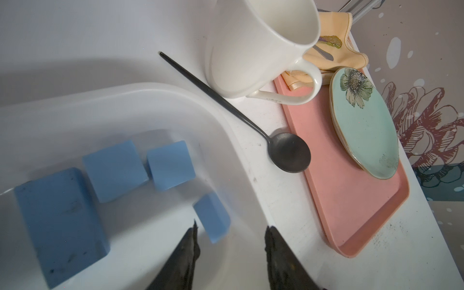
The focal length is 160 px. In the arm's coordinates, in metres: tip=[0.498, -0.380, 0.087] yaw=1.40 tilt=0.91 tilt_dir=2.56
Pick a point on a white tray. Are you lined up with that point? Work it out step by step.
White tray: at (226, 130)
Going straight down, the gripper lands at: (205, 224)
Offset right in the picture ≈ -0.003 m
Offset up in the picture ≈ 0.061 m
Picture right, in the arm's axes = (cos(yaw), sin(yaw)) = (cos(1.40), sin(1.40)) = (0.170, 0.985)
Picture up, in the arm's axes = (-sin(yaw), cos(yaw)) = (-0.985, 0.170)
Move = offset right · picture right + offset up · picture up = -0.003 · (0.170, 0.985) + 0.061 · (-0.985, 0.170) = (-0.061, 0.007) m
Goal = tip + move = (0.498, -0.380) + (-0.061, 0.007) = (0.437, -0.373) m
Distance to move = √((-0.061)² + 0.007²) = 0.061 m
Lined up (within 0.02 m)? 0.061 ≥ 0.02, so no
